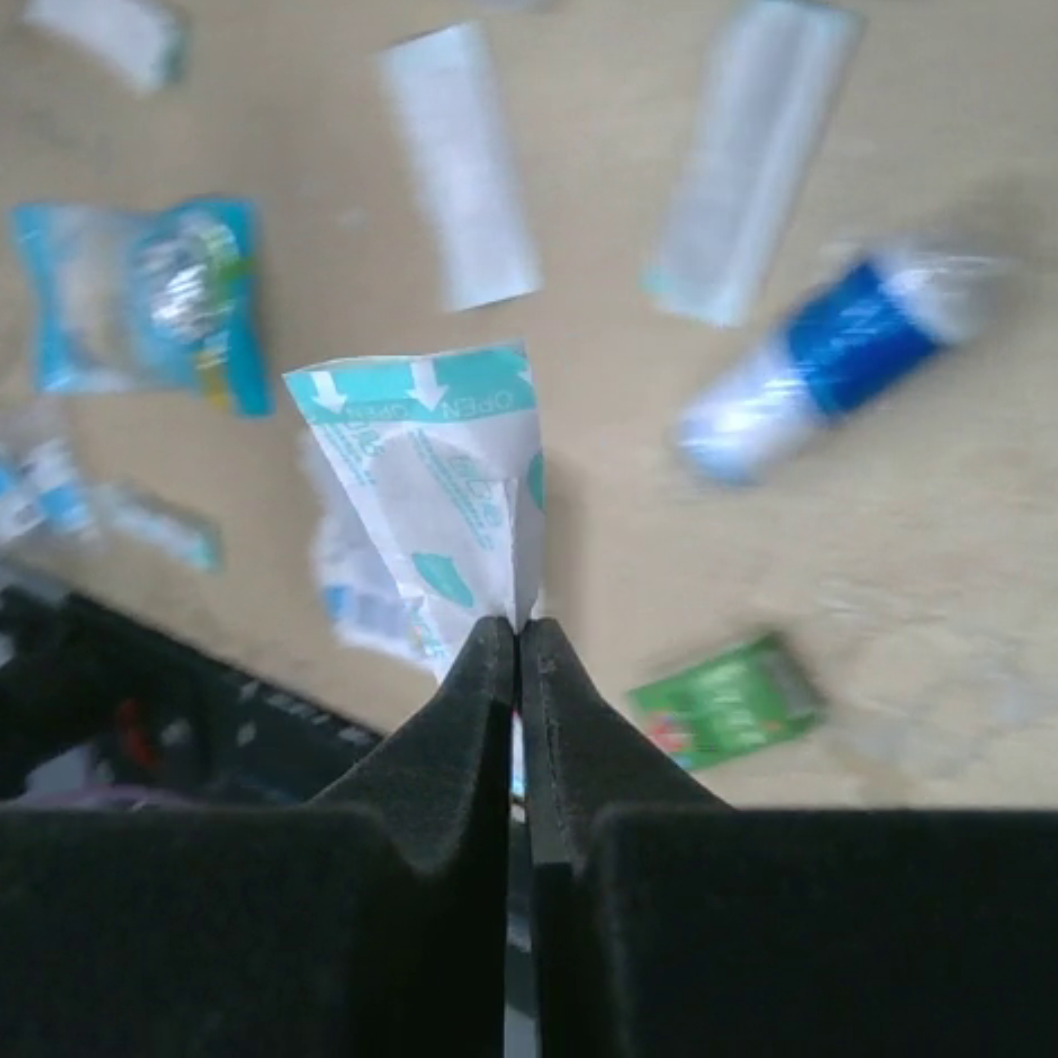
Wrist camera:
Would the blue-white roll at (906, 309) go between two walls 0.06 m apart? Yes
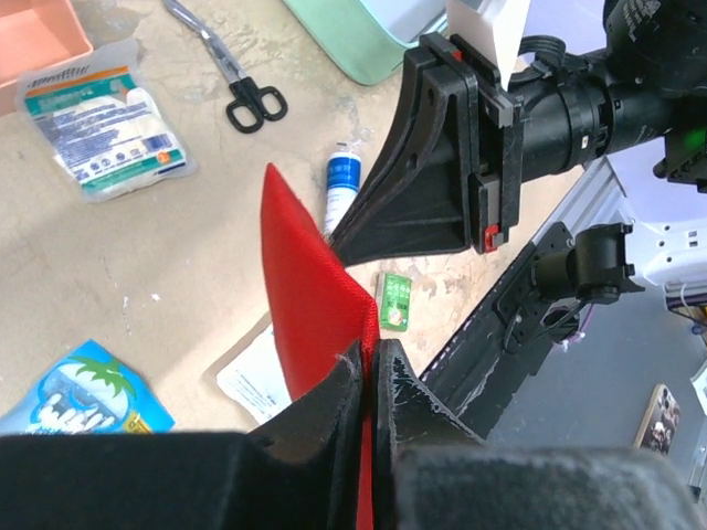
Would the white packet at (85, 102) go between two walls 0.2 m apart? Yes
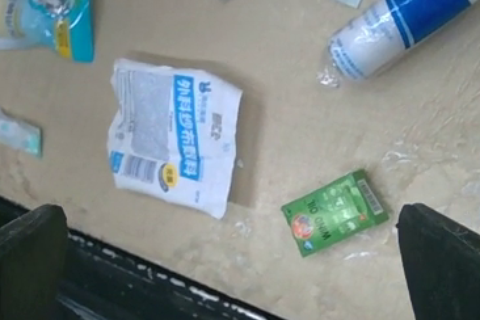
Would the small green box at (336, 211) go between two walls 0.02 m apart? No
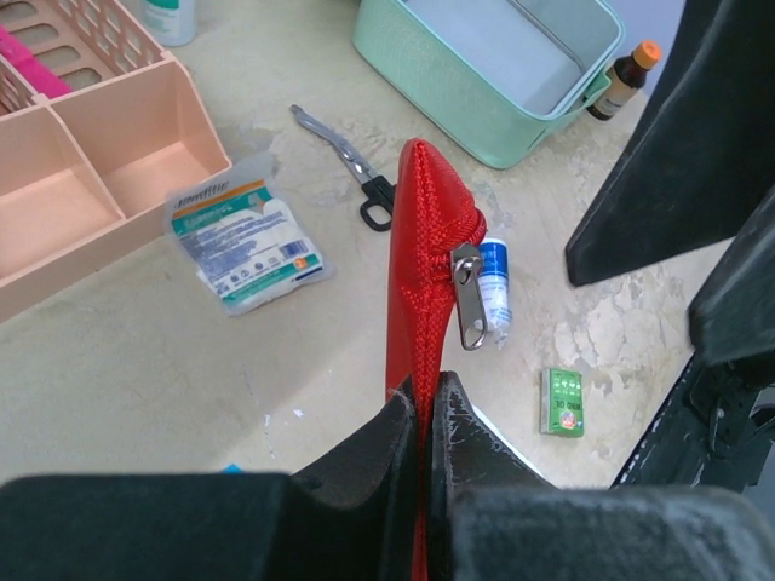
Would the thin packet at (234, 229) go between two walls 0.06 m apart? No
